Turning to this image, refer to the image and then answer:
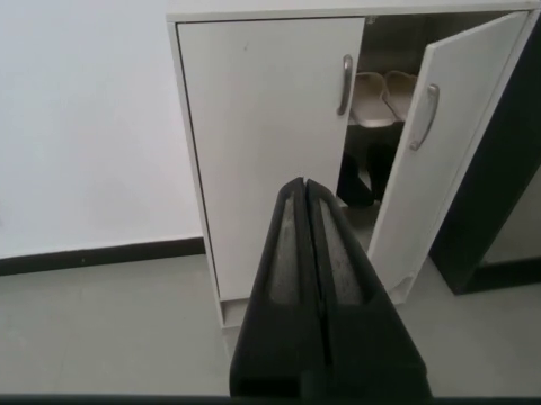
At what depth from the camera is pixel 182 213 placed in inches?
38.55

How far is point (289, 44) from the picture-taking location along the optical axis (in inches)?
18.15

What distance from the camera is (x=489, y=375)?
0.87 m

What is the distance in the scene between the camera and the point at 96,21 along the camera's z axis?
653 mm

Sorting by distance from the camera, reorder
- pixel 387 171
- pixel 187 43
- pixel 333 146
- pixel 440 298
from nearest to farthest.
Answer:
pixel 187 43 → pixel 333 146 → pixel 387 171 → pixel 440 298

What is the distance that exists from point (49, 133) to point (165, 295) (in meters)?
0.48

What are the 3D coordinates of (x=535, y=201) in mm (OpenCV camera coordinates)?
(581, -1, 799)

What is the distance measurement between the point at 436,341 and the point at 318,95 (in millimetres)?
734

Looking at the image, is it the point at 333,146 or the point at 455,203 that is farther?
the point at 455,203

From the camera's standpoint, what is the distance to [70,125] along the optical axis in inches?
30.37

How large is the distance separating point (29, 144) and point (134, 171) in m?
0.21

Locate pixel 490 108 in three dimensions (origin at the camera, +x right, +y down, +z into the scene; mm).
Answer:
(355, -151, 591)

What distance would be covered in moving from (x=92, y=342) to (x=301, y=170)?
2.242 feet

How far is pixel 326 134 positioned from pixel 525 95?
43.8 cm

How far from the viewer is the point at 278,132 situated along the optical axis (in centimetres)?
54.5

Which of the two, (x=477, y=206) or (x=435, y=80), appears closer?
(x=435, y=80)

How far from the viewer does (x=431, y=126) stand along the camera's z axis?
51.4 centimetres

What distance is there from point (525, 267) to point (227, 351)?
2.870 ft

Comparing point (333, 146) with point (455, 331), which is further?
point (455, 331)

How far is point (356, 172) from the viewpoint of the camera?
82.1cm

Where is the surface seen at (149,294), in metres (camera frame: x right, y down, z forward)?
(-0.322, 0.245, 0.988)

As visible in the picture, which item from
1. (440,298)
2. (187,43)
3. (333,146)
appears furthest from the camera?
(440,298)

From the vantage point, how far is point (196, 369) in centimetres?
85.6
